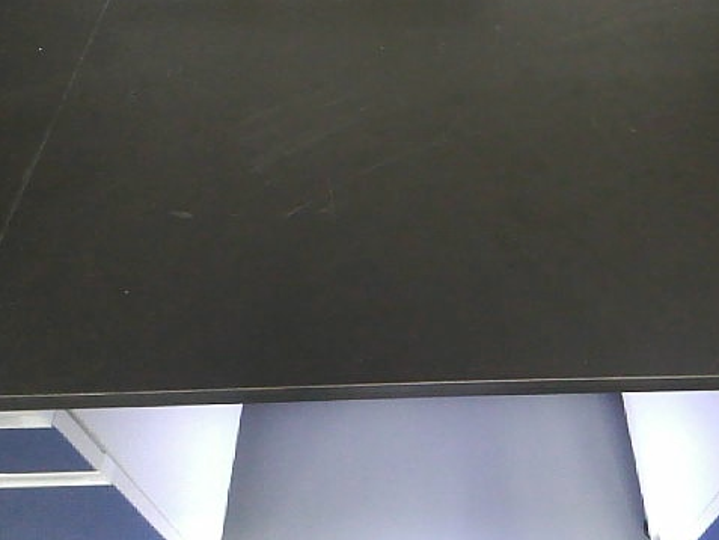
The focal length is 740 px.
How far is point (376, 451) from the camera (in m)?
1.320
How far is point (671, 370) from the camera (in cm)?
57.4
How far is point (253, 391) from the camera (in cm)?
56.4
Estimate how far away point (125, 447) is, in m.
0.779
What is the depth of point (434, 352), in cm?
58.2
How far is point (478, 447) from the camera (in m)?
1.329
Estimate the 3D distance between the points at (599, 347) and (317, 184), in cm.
29.5
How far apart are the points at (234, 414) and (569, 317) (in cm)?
79.1
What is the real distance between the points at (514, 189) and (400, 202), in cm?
10.7
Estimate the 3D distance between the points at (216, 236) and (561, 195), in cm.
31.2
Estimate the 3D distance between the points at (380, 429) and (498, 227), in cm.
79.5
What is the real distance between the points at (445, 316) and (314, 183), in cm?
18.9
